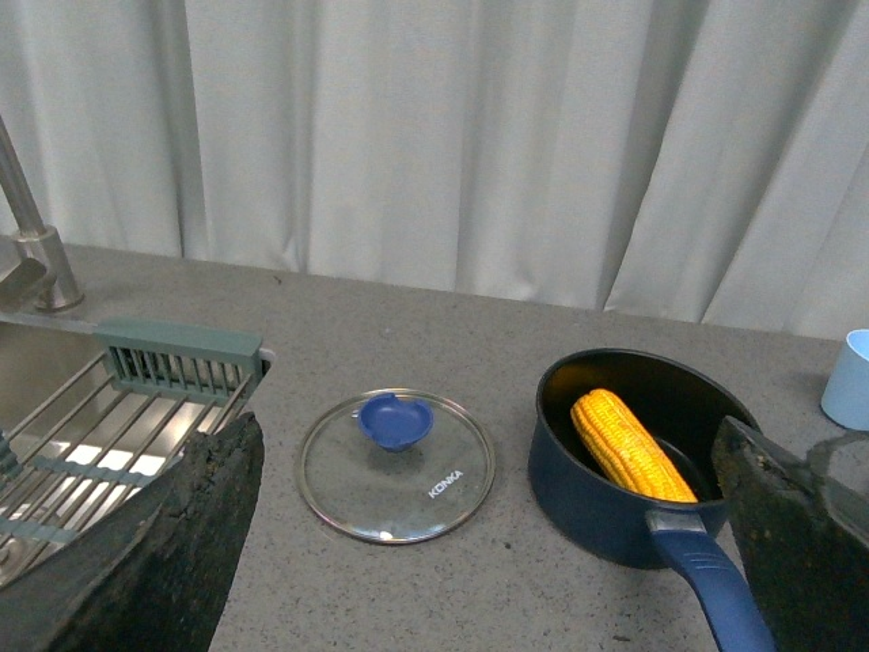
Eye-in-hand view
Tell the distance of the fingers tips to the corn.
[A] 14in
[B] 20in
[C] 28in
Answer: [A] 14in
